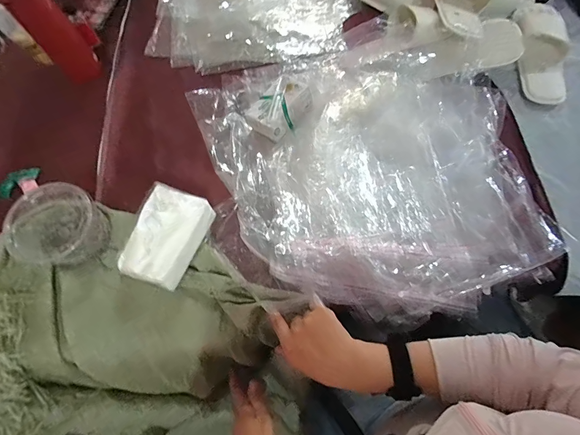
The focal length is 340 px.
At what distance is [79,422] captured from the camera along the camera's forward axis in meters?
0.564

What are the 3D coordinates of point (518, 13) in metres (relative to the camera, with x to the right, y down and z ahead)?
(0.452, -0.404, 0.615)

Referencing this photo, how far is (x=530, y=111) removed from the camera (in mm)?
577

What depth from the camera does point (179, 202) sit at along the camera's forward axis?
495 mm

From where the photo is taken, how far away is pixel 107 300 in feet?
1.679

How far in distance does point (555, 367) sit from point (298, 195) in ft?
1.174

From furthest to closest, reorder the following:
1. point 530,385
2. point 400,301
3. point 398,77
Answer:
point 398,77
point 400,301
point 530,385

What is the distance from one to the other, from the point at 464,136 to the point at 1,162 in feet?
2.567

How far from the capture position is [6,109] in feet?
2.091

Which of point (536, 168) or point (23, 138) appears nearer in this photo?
point (536, 168)

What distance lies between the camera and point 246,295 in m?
0.492

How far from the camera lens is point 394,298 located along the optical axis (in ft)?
1.522

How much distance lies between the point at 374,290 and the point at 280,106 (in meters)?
0.329

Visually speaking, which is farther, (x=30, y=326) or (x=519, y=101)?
(x=519, y=101)

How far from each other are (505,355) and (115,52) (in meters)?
0.793

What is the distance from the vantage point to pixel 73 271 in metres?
0.526

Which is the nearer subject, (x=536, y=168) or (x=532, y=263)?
(x=532, y=263)

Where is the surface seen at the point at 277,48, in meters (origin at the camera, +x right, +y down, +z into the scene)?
(-0.024, -0.332, 0.646)

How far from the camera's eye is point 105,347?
501 millimetres

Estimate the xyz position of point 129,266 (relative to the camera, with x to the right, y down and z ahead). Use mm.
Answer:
(-214, 65, 474)

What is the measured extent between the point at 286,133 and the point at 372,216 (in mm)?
210

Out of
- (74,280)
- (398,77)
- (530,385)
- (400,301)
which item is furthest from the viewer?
(398,77)

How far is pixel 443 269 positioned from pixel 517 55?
444 mm
